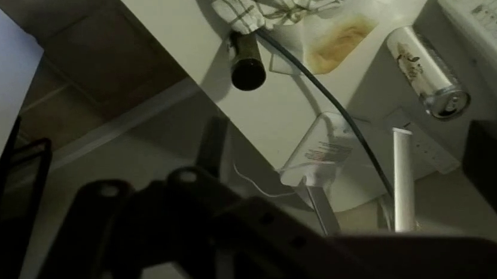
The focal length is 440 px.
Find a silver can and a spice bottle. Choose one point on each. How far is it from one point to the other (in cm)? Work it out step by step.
Silver can: at (426, 72), depth: about 57.8 cm
Spice bottle: at (247, 63), depth: about 55.2 cm
Difference across the image: about 23.6 cm
Depth difference = 57.8 - 55.2 = 2.6 cm
Straight-line distance = sqrt(difference across the image^2 + depth difference^2) = sqrt(23.6^2 + 2.6^2) = 23.7 cm
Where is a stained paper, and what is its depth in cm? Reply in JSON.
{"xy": [340, 45], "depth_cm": 65.4}
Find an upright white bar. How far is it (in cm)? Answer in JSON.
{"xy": [404, 180], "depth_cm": 59.7}
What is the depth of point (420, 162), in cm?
84.1
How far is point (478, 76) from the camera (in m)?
0.726
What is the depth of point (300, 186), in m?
0.823
